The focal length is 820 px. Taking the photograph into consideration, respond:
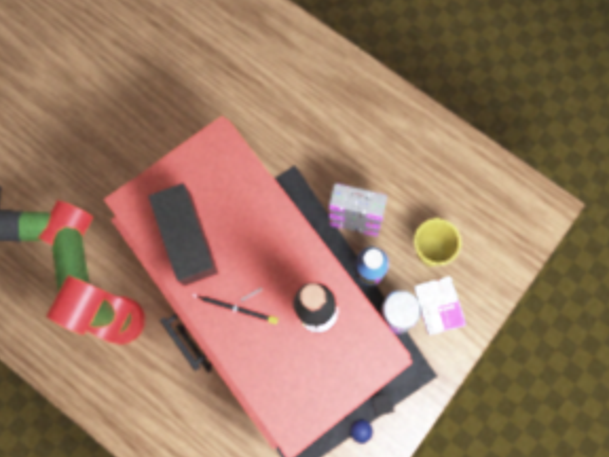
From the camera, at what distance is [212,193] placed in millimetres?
1310

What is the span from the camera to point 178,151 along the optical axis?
132.5 centimetres

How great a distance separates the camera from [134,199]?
51.69 inches

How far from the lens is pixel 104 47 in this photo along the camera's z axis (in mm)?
1672

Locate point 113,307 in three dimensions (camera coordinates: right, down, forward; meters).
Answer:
(-0.325, 0.133, 1.418)

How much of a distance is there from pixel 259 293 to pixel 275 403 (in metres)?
0.17

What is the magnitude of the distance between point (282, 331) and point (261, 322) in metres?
0.04

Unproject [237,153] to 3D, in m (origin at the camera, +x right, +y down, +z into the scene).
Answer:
(-0.108, -0.121, 1.321)

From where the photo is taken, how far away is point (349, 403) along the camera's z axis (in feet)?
4.07

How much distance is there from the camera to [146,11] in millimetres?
1684

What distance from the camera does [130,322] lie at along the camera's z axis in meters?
1.52

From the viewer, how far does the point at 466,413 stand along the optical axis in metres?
2.30

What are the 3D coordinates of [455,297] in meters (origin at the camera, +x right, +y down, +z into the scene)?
(0.279, 0.126, 1.520)

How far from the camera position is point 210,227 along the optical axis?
1299 mm
